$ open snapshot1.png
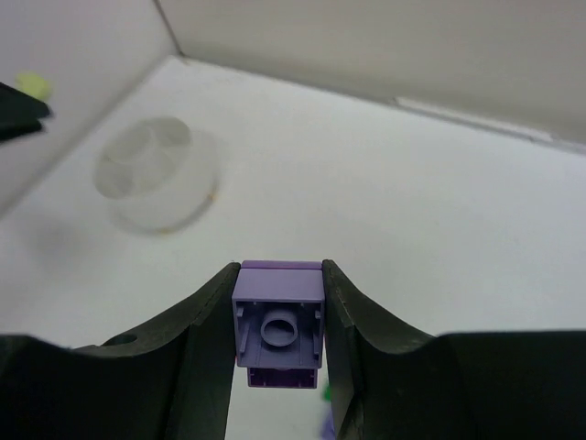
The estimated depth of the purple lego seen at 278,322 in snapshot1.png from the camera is 13cm.
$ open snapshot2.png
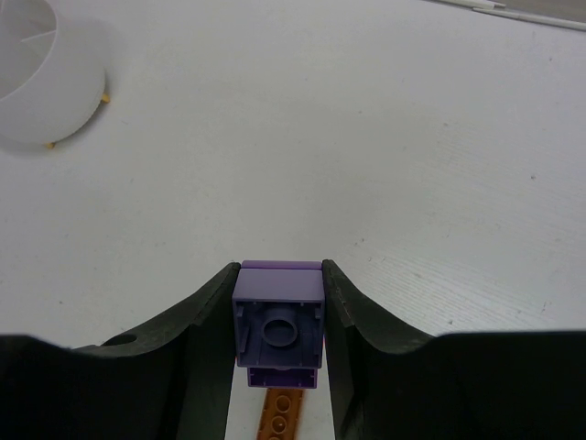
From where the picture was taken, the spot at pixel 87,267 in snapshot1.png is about 53cm away.
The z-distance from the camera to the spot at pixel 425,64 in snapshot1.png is 50cm.
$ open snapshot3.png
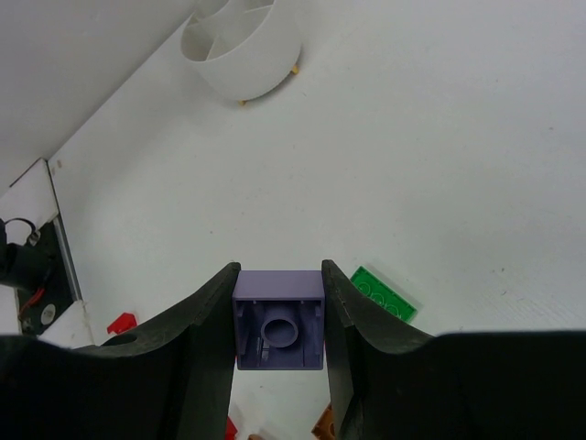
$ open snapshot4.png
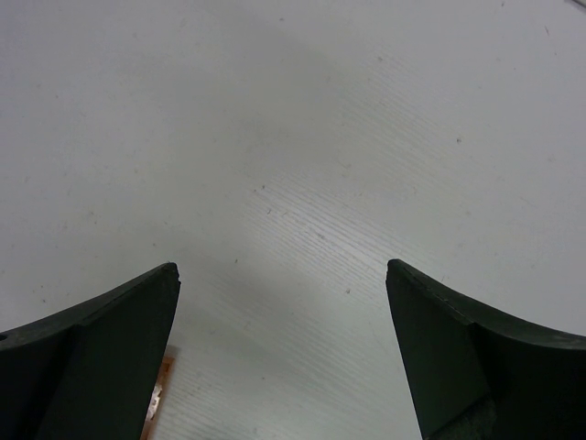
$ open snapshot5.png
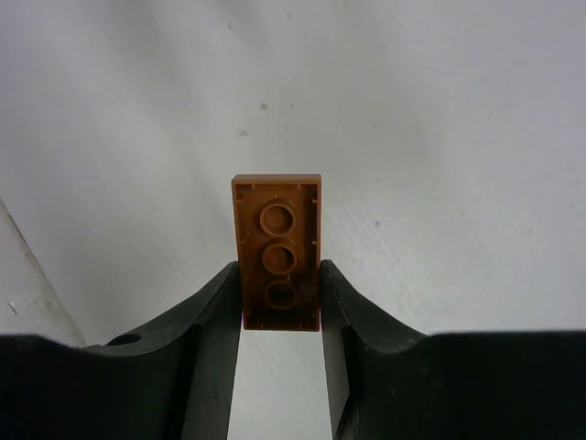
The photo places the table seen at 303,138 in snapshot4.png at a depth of 28cm.
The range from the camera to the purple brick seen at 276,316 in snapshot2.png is 12cm.
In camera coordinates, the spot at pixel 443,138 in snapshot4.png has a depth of 29cm.
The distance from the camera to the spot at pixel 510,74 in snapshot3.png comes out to 36cm.
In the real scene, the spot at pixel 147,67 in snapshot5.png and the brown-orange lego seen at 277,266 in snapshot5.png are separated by 23cm, point to point.
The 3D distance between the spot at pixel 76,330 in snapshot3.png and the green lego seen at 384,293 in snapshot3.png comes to 42cm.
